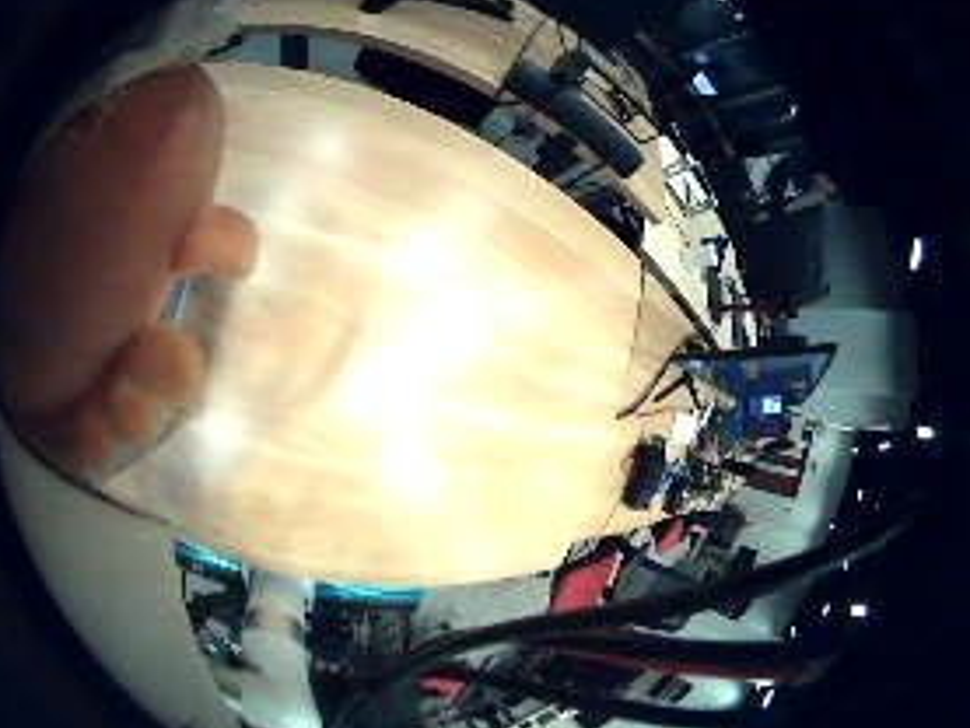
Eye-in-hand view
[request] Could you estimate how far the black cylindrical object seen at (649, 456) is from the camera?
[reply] 22.6in
